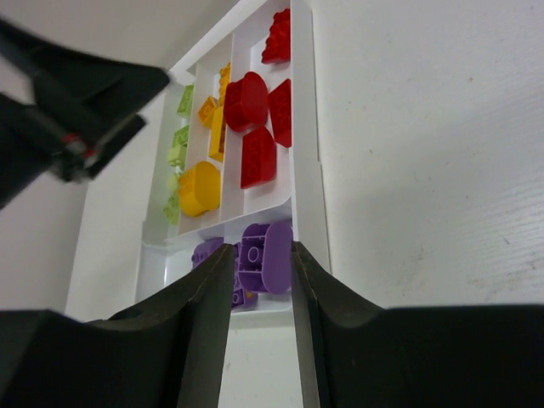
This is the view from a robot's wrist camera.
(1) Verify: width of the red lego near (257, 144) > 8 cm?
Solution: No
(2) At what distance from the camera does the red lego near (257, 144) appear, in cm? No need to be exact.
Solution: 35 cm
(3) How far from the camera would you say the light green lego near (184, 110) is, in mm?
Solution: 492 mm
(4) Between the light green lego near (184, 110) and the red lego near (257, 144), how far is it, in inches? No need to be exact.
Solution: 8 in
